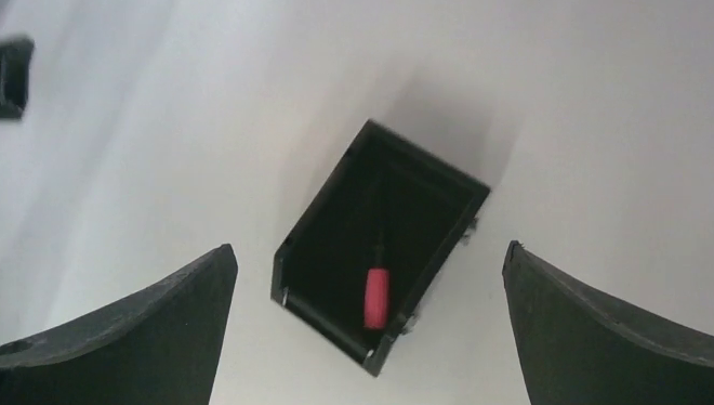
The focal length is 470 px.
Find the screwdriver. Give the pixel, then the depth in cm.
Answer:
(377, 298), 39.9 cm

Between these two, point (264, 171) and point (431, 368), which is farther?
point (264, 171)

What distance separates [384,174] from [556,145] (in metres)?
0.161

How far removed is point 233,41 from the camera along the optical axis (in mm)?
518

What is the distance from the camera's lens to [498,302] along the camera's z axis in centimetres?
40.3

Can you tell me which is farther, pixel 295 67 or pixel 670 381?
pixel 295 67

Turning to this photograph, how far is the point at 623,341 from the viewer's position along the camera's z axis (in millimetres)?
77

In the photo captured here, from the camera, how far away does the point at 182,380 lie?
108mm

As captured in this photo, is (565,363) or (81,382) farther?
(565,363)

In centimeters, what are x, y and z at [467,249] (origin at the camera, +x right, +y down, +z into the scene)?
(10.0, 4.2, 41.8)

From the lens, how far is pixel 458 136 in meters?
0.442

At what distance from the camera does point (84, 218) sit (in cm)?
51.3

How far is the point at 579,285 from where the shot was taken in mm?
109

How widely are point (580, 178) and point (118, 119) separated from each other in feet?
1.600

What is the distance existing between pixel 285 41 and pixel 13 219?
36.4cm

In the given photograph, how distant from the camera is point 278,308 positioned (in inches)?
17.56

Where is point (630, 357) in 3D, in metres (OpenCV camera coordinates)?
(0.045, 0.026, 0.075)

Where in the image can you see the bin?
(329,321)

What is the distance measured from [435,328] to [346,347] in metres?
0.084
